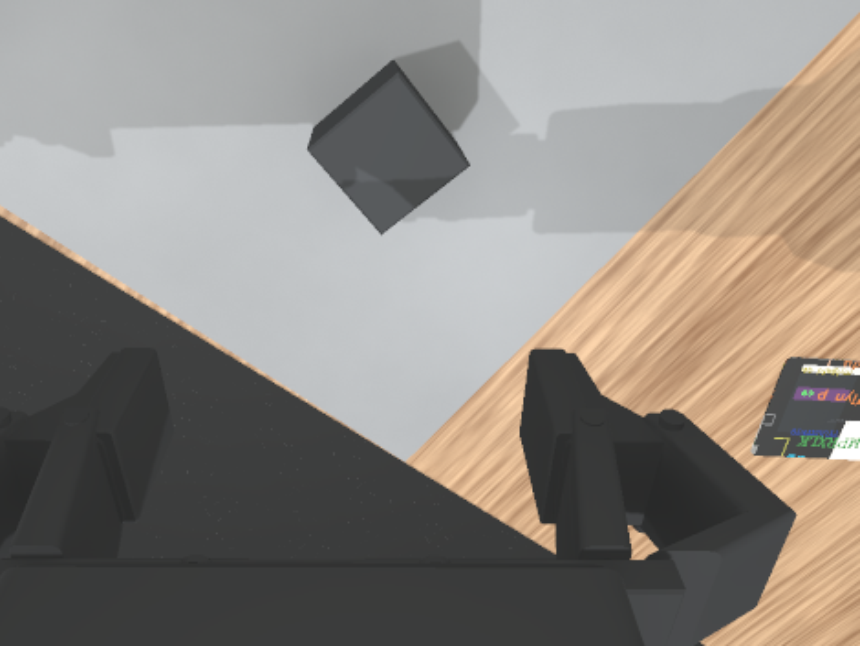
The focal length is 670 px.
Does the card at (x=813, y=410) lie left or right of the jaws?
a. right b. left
a.
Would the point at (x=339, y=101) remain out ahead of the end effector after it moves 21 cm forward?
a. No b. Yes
a.
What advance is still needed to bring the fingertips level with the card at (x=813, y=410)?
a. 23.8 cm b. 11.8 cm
b.
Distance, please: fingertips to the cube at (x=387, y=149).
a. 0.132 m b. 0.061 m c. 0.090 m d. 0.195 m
c.
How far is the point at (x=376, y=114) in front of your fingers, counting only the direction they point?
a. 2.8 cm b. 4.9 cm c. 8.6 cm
c.
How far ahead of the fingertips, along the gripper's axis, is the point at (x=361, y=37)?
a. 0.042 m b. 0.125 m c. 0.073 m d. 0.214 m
b.
